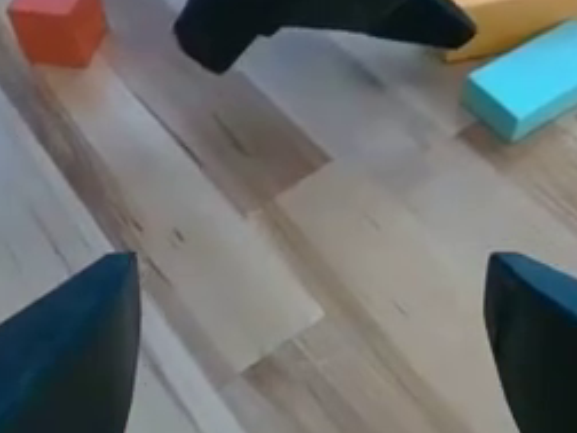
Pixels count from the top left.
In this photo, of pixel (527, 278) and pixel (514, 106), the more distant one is pixel (514, 106).
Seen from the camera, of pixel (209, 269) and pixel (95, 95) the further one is pixel (95, 95).
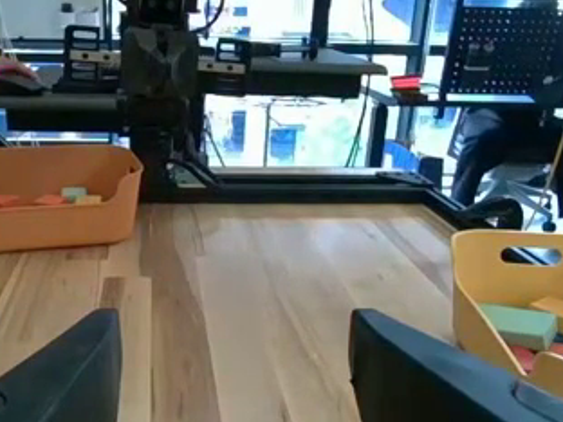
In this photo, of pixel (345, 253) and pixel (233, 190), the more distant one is pixel (233, 190).
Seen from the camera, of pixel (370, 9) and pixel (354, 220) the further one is pixel (370, 9).
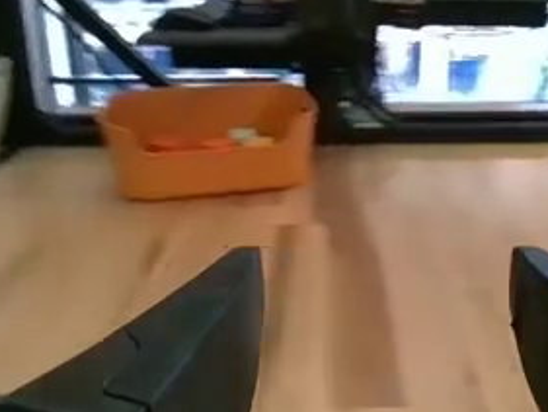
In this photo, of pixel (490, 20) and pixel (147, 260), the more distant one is pixel (490, 20).
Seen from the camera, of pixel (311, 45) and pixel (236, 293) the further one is pixel (311, 45).
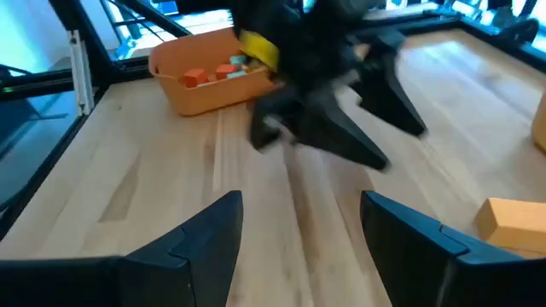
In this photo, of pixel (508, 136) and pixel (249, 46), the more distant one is pixel (508, 136).
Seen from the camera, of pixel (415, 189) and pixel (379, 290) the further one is pixel (415, 189).
